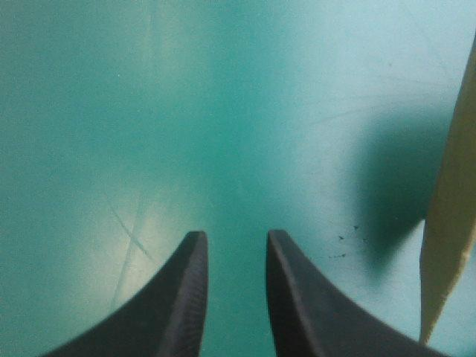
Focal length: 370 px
the teal-green cover at 224,111 lateral offset from the jaws = Left by 0.8 cm.
the teal-green cover at 224,111 approach depth from fingertips = 18.2 cm.
the teal-green cover at 224,111 vertical displacement from end effector boresight, wrist camera = Up by 0.5 cm.
